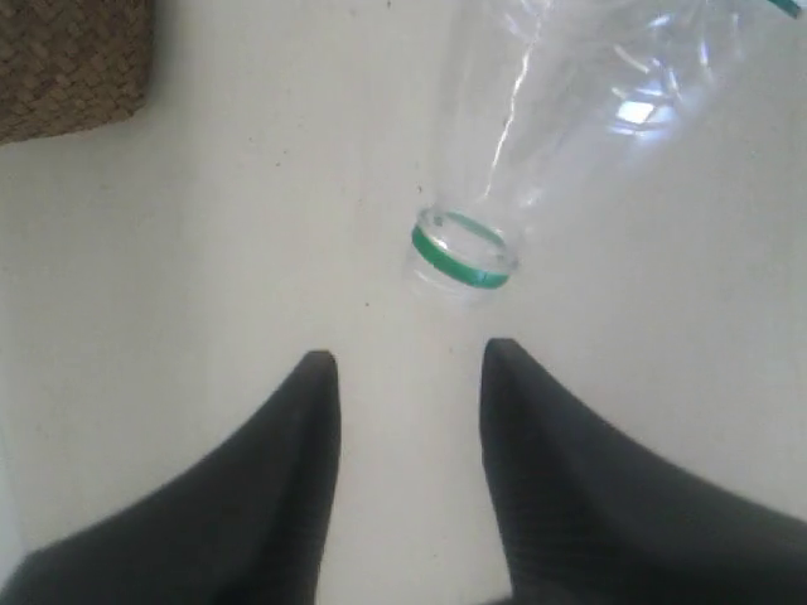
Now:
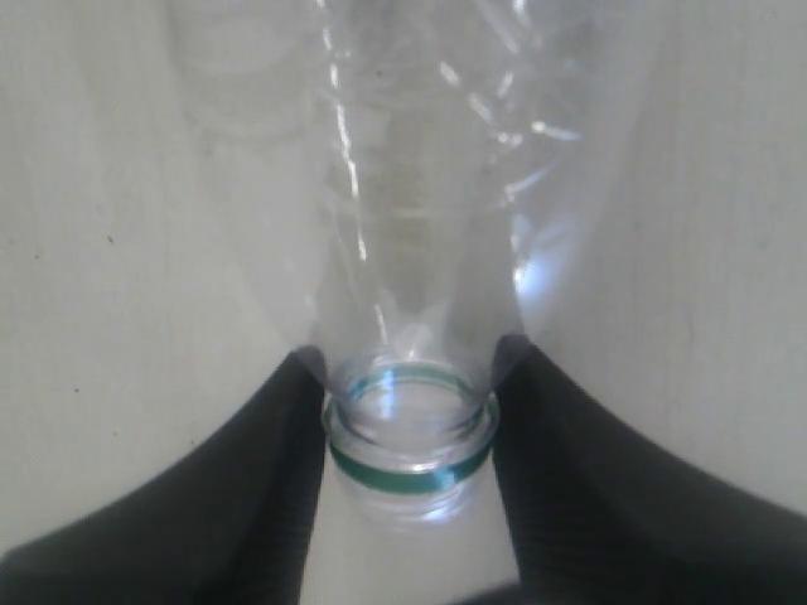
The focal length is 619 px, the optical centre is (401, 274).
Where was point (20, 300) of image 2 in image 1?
[337, 234]
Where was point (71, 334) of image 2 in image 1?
[369, 261]
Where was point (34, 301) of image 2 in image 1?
[347, 235]
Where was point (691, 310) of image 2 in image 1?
out of view
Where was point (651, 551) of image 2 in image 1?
on the gripper
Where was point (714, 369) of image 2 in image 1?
out of view
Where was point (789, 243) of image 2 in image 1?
out of view
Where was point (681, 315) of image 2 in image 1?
out of view
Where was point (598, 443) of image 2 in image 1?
on the gripper
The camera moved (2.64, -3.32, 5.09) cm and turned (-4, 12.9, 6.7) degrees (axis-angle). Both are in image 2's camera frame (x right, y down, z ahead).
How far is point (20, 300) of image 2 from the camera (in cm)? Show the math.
In image 1: (337, 234)
Lens distortion: small
With the camera's turn undone = (337, 234) rotated by (4, -12.9, -6.7) degrees = (182, 204)
Parallax in x = 182 - 20 = 162 px
Pixels from centre = 182 - 401 = -219 px
Depth = (focal length * move right - pixels from centre * move ahead) / parallax = (619 * 2.64 - (-219) * 5.09) / 162 = (1634.16 - (-1114.71)) / 162 = 2748.87 / 162 = 17.0 cm
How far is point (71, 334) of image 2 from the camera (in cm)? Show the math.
In image 1: (369, 261)
Lens distortion: small
With the camera's turn undone = (369, 261) rotated by (4, -12.9, -6.7) degrees = (221, 229)
Parallax in x = 221 - 71 = 150 px
Pixels from centre = 221 - 401 = -180 px
Depth = (focal length * move right - pixels from centre * move ahead) / parallax = (619 * 2.64 - (-180) * 5.09) / 150 = (1634.16 - (-916.2)) / 150 = 2550.36 / 150 = 17.0 cm
